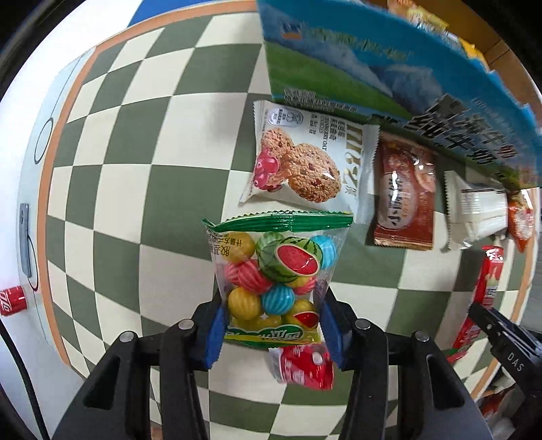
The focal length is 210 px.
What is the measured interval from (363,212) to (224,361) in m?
0.185

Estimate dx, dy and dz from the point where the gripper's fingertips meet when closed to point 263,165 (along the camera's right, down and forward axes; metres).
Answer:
(-0.007, -0.083, 0.020)

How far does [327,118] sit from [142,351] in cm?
19.3

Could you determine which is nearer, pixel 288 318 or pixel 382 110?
pixel 288 318

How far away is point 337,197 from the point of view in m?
0.152

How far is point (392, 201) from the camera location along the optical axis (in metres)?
0.149

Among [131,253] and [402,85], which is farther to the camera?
[131,253]

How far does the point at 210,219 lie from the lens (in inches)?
6.50

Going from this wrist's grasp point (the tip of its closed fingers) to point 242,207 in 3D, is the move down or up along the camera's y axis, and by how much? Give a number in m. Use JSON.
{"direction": "up", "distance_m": 0.053}

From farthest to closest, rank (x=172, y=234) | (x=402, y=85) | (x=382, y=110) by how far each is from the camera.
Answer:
(x=172, y=234) → (x=382, y=110) → (x=402, y=85)

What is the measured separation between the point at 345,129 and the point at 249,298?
0.146 m

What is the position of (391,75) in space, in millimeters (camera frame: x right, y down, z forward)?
(72, -93, 83)

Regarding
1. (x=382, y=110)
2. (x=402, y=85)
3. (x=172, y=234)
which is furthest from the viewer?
(x=172, y=234)

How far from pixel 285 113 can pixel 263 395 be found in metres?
0.266

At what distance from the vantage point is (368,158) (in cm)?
15.3

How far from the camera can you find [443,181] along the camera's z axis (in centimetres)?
15.4

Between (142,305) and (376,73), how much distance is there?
271 mm

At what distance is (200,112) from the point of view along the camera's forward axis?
0.537 feet

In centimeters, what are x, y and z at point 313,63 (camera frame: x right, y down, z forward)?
(2.4, -9.8, 9.2)

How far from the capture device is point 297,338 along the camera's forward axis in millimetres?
101

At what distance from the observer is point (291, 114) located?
0.476ft

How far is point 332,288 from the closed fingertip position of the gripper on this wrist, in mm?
60

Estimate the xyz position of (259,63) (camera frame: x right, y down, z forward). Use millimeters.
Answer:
(-13, -169, 161)

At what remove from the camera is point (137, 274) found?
16.9 centimetres

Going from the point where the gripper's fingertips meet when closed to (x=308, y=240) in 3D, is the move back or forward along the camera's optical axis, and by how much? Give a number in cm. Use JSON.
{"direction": "back", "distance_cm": 4.1}

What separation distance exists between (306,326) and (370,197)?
115 mm

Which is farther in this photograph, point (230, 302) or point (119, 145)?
point (119, 145)
